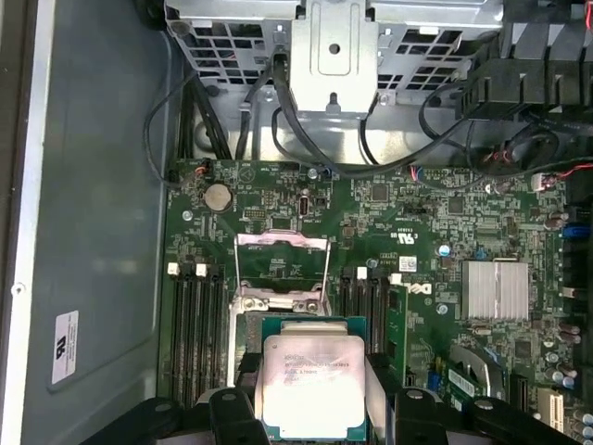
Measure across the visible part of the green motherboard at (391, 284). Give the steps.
True size ≈ 29.9 cm
Edge pixels: (162, 281), (559, 287)
Size in the image = √((559 - 162)² + (287 - 281)²) = 397 px
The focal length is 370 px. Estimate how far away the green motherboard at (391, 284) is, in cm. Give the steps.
Depth = focal length · true size / size in the image = 370 · 29.9 / 397 = 27.9 cm
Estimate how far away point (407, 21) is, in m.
0.207
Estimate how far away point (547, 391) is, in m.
0.263
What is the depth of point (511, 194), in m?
0.278
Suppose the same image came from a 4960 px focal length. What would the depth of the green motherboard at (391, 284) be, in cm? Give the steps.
Depth = focal length · true size / size in the image = 4960 · 29.9 / 397 = 373.6 cm
